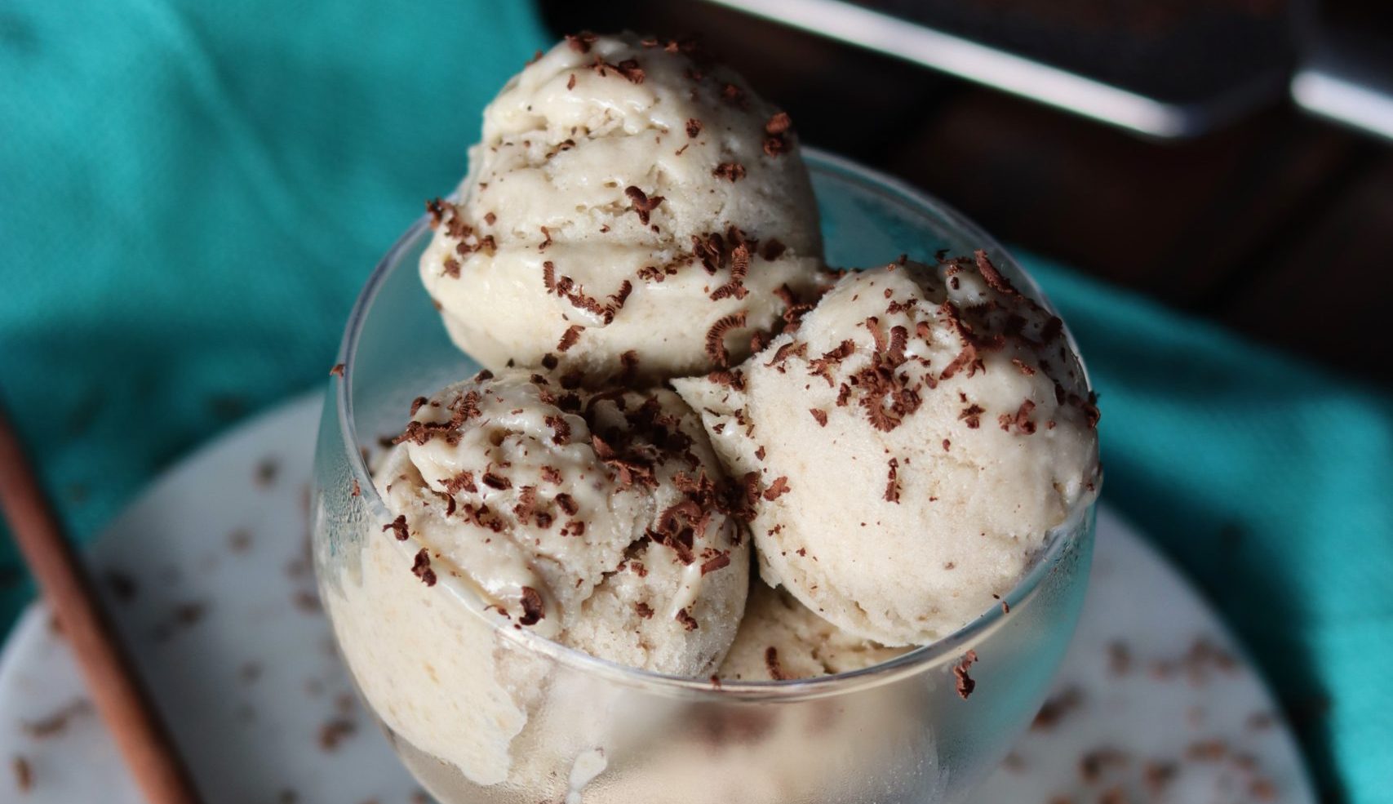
the spot at pixel (x=933, y=395) depth estimate (millimeters) = 224
the glass rim at (x=738, y=687) depth from viewpoint (millimeters) = 210
distance from camera to the ice cream scoop at (x=908, y=447) (millimeters) = 224
depth reading for the spot at pixel (x=708, y=446) (millimeters) = 237
depth at the spot at pixel (x=827, y=519) (millimeters) = 228
depth to the spot at pixel (x=854, y=459) (millimeters) = 226
